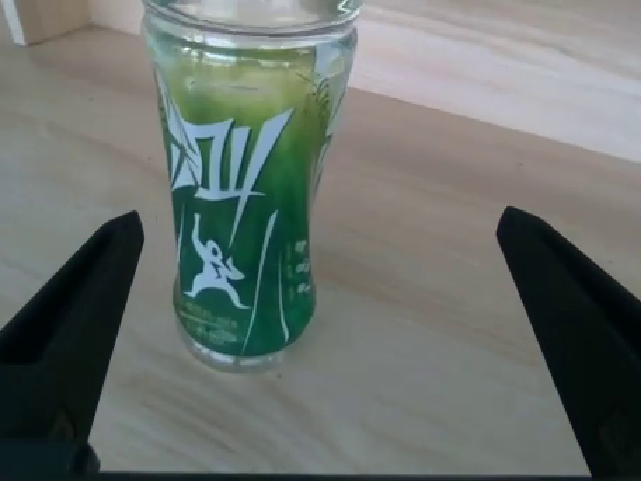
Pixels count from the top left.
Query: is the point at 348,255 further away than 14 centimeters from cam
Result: yes
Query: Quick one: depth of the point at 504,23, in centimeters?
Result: 38.9 centimeters
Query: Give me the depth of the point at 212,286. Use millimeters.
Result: 181 millimeters
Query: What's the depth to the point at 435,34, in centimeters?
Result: 41.2 centimeters
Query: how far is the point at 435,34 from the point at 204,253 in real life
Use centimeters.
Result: 33.6 centimeters
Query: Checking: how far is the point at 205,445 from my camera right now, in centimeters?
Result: 19.0 centimeters
